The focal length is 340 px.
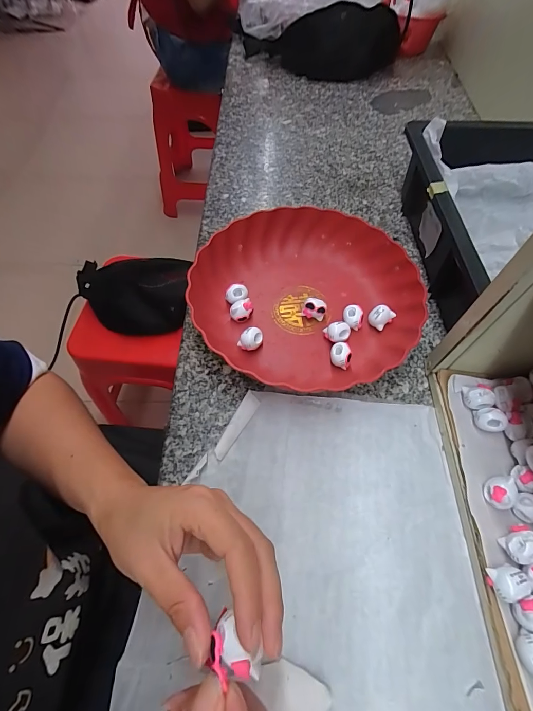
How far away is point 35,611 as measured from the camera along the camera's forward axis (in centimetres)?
21.7

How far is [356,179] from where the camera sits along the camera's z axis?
21.02 inches

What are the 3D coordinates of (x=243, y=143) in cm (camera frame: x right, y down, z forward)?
(-4.0, -37.5, 59.2)

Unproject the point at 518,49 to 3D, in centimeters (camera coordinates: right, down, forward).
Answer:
(65.0, -79.0, 84.4)

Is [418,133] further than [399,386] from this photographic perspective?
Yes

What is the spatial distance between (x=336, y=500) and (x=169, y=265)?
1.754 ft

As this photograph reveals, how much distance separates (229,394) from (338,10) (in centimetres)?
82.2

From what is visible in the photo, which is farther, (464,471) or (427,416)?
(427,416)

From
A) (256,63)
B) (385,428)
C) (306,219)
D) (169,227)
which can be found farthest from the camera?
(169,227)

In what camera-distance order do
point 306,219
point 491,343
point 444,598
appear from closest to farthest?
point 444,598 < point 491,343 < point 306,219

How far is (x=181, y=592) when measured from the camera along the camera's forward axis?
0.17 metres

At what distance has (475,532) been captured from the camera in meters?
0.27

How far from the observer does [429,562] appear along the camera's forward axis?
26.2 centimetres

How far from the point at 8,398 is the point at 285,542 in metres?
0.25

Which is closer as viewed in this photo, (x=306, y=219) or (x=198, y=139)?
(x=306, y=219)

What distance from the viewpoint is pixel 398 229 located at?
0.47 metres

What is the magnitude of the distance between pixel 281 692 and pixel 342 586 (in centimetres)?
7.4

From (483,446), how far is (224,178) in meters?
0.50

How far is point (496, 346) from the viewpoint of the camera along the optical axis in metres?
0.29

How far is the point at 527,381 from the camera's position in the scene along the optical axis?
30.9 centimetres

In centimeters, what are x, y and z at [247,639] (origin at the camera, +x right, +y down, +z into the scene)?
(-0.8, 12.2, 14.5)

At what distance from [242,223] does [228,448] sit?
0.870 feet

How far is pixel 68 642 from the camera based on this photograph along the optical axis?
240 mm
